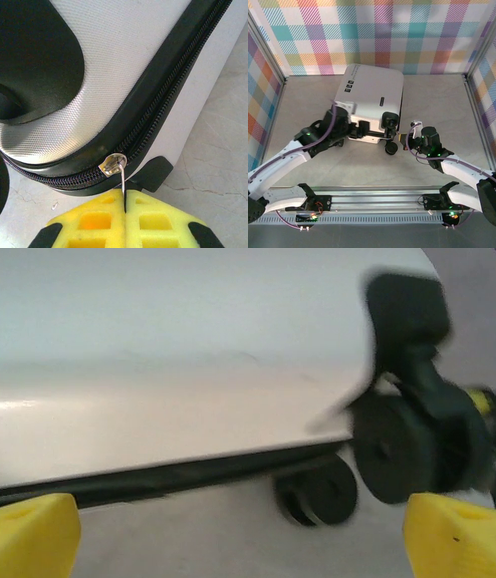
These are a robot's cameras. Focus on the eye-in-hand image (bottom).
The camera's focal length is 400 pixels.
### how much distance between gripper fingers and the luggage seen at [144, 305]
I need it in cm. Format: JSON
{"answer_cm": 7.6}

